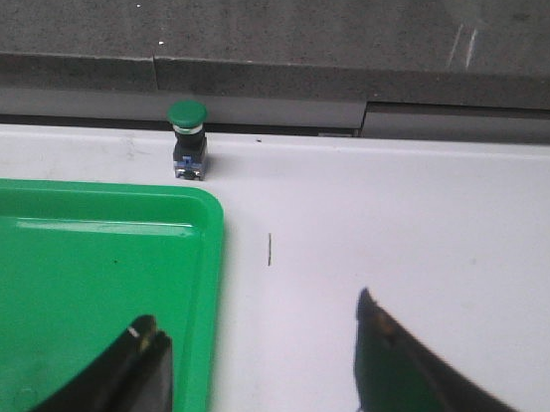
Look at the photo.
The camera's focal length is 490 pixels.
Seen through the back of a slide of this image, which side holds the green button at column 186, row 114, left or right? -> right
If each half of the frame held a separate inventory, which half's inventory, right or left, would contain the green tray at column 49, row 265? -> left
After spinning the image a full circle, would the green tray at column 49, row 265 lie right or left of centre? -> left
